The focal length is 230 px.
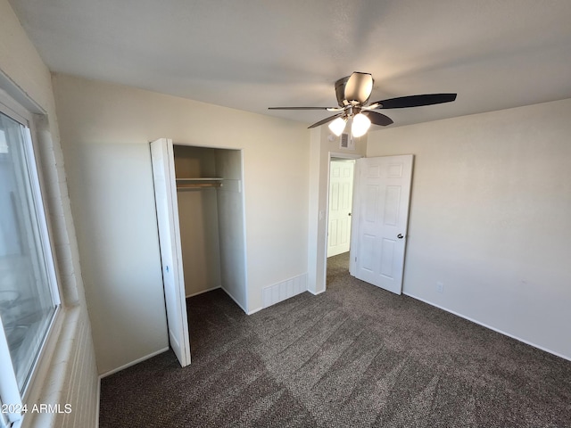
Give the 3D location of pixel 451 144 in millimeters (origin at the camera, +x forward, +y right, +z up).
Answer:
(2693, 1967, 818)

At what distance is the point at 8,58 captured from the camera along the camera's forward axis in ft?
3.05

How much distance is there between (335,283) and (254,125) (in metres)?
2.63

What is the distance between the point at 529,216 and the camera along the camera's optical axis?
7.35 feet

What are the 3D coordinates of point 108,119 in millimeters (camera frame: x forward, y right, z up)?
(1757, -1366, 726)

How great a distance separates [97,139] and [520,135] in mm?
3783

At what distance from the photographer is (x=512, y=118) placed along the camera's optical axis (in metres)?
2.27

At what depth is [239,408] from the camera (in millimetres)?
1680

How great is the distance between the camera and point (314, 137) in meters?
2.98

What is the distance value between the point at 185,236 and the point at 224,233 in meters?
0.53

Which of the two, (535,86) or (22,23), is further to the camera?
(535,86)

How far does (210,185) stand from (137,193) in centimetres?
123

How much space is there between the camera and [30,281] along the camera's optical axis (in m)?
1.16

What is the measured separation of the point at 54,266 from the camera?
143cm

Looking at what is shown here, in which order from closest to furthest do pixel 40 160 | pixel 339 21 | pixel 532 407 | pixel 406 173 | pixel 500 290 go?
pixel 339 21 → pixel 40 160 → pixel 532 407 → pixel 500 290 → pixel 406 173

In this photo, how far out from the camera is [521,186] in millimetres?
2268

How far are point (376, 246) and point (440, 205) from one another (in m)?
1.02

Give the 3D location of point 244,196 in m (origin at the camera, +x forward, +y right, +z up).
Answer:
(2.57, -0.46, 0.20)

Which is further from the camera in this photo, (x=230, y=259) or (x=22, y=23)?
(x=230, y=259)

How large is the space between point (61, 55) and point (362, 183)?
339 cm

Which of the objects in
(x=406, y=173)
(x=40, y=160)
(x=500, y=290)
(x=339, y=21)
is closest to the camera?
(x=339, y=21)

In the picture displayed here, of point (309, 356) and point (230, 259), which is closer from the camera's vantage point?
point (309, 356)

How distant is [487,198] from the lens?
2.48 meters
